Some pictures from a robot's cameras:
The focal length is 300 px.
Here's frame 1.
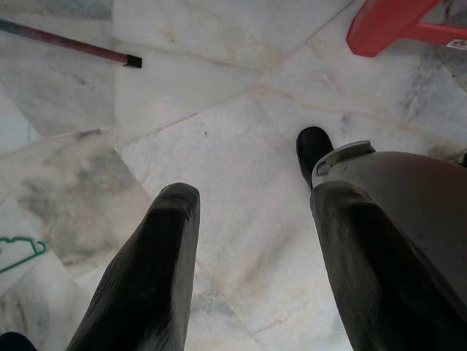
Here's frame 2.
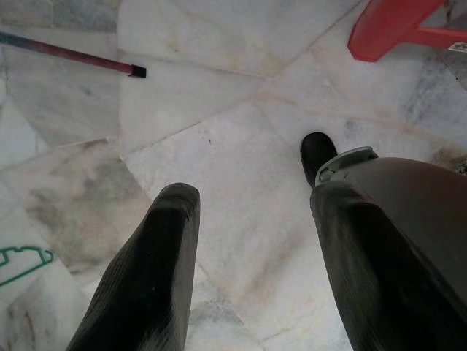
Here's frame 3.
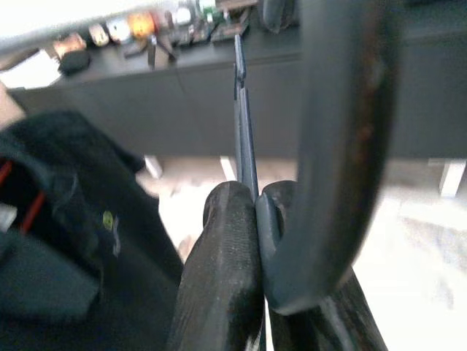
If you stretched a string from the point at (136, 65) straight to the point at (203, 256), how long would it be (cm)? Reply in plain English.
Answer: ~92.9 cm
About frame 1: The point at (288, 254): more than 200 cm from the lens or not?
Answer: No
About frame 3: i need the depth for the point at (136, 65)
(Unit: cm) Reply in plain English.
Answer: I'd say 87.7 cm.
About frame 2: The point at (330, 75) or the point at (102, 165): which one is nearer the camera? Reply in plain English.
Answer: Looks like the point at (330, 75).
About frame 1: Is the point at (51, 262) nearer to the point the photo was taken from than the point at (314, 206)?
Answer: No
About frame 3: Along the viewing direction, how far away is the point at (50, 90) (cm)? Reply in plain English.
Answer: Somewhere near 99.2 cm.
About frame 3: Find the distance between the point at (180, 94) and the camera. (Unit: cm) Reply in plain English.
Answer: Approximately 84.3 cm.
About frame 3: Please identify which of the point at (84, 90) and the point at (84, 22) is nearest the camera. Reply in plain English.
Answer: The point at (84, 22) is nearer.
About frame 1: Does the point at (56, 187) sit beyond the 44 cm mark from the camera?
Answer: Yes
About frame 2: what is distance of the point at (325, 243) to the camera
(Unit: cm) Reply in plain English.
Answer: 8.9 cm, roughly.
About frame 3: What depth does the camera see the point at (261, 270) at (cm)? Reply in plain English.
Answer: 6.3 cm.
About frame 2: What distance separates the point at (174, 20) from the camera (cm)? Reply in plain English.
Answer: I'd say 62.0 cm.
